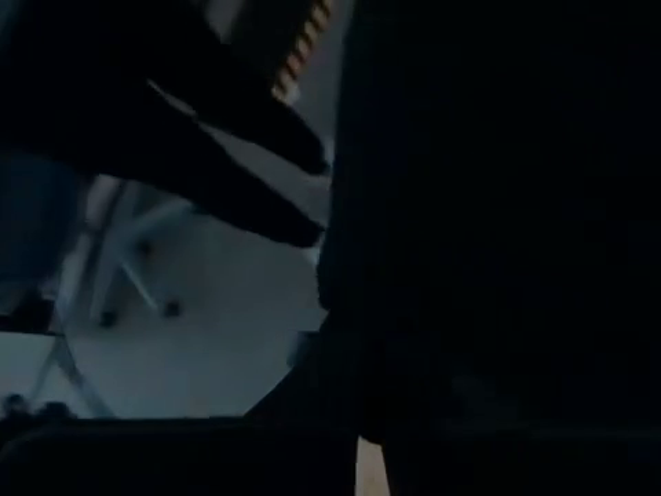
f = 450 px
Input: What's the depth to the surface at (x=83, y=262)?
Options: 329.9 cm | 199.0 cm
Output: 199.0 cm
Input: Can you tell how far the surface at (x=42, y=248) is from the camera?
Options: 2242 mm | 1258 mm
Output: 1258 mm
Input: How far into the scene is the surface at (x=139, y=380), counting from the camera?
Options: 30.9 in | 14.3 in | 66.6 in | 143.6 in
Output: 66.6 in
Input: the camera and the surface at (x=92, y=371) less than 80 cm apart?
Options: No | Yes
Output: No
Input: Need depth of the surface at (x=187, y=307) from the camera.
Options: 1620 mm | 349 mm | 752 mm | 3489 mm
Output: 1620 mm
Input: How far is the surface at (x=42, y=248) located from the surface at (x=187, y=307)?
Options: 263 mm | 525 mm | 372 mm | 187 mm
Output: 525 mm
